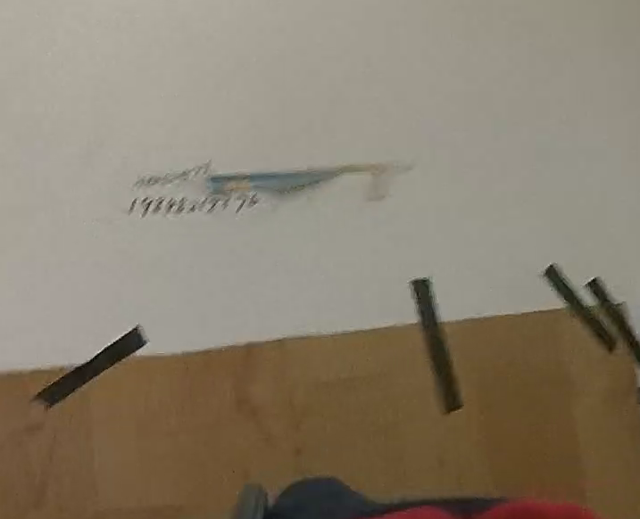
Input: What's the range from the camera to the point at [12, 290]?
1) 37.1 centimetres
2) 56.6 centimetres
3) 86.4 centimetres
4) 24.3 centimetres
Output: 2
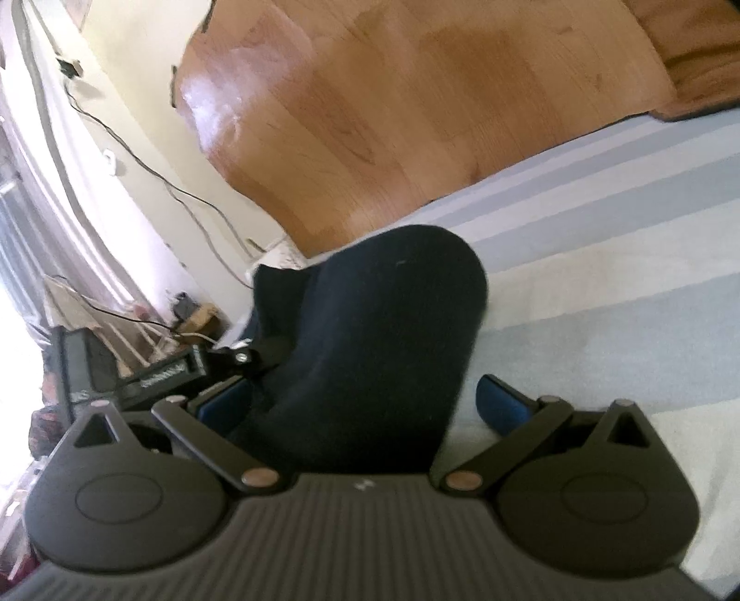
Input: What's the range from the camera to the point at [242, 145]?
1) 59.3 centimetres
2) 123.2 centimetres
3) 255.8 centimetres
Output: 1
